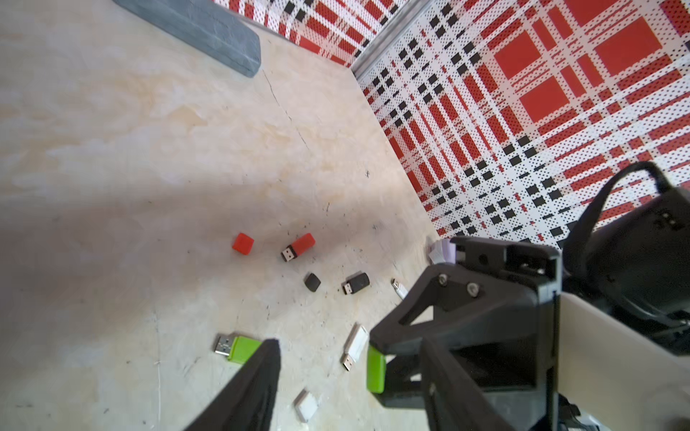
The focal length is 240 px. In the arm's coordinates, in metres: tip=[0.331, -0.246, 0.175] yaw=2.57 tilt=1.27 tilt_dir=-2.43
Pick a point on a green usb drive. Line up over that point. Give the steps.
Green usb drive: at (239, 347)
Going straight down, the gripper lands at: (206, 388)
Gap right in the image ~ 0.015 m
Gap up in the image ~ 0.029 m
Image right, in the arm's axes = (cos(yaw), sin(yaw)) = (cos(2.57), sin(2.57)) = (-0.841, 0.541)
Image up, in the arm's axes = (-sin(yaw), cos(yaw)) = (-0.541, -0.841)
Move = gap right * image right + gap up * image up = 0.015 * (-0.841, 0.541) + 0.029 * (-0.541, -0.841) = (-0.028, -0.016) m
New position = tip + move = (0.331, -0.246) + (-0.028, -0.016) = (0.303, -0.262) m
Distance to move = sqrt((-0.028)**2 + (-0.016)**2) = 0.032 m
Lined up already (within 0.02 m)? 0.032 >= 0.02, so no
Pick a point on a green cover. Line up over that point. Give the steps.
Green cover: at (375, 369)
Going straight down, the gripper lands at: (206, 388)
Gap right in the image ~ 0.025 m
Gap up in the image ~ -0.003 m
Image right, in the arm's axes = (cos(yaw), sin(yaw)) = (cos(2.57), sin(2.57)) = (-0.841, 0.541)
Image up, in the arm's axes = (-sin(yaw), cos(yaw)) = (-0.541, -0.841)
Move = gap right * image right + gap up * image up = 0.025 * (-0.841, 0.541) + (-0.003) * (-0.541, -0.841) = (-0.019, 0.016) m
New position = tip + move = (0.331, -0.246) + (-0.019, 0.016) = (0.312, -0.230) m
Distance to move = sqrt((-0.019)**2 + 0.016**2) = 0.025 m
Lined up already (within 0.02 m)? 0.025 >= 0.02, so no
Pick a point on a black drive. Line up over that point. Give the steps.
Black drive: at (357, 283)
Going straight down, the gripper lands at: (206, 388)
Gap right in the image ~ 0.159 m
Gap up in the image ~ 0.127 m
Image right, in the arm's axes = (cos(yaw), sin(yaw)) = (cos(2.57), sin(2.57)) = (-0.841, 0.541)
Image up, in the arm's axes = (-sin(yaw), cos(yaw)) = (-0.541, -0.841)
Move = gap right * image right + gap up * image up = 0.159 * (-0.841, 0.541) + 0.127 * (-0.541, -0.841) = (-0.202, -0.021) m
New position = tip + move = (0.331, -0.246) + (-0.202, -0.021) = (0.129, -0.267) m
Distance to move = sqrt((-0.202)**2 + (-0.021)**2) = 0.203 m
Lined up already (within 0.02 m)? 0.203 >= 0.02, so no
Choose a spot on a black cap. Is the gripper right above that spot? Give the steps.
Black cap: at (312, 282)
Going straight down, the gripper lands at: (206, 388)
Gap right in the image ~ 0.083 m
Gap up in the image ~ 0.106 m
Image right, in the arm's axes = (cos(yaw), sin(yaw)) = (cos(2.57), sin(2.57)) = (-0.841, 0.541)
Image up, in the arm's axes = (-sin(yaw), cos(yaw)) = (-0.541, -0.841)
Move = gap right * image right + gap up * image up = 0.083 * (-0.841, 0.541) + 0.106 * (-0.541, -0.841) = (-0.127, -0.044) m
New position = tip + move = (0.331, -0.246) + (-0.127, -0.044) = (0.204, -0.290) m
Distance to move = sqrt((-0.127)**2 + (-0.044)**2) = 0.134 m
Lined up (within 0.02 m)? 0.134 >= 0.02, so no
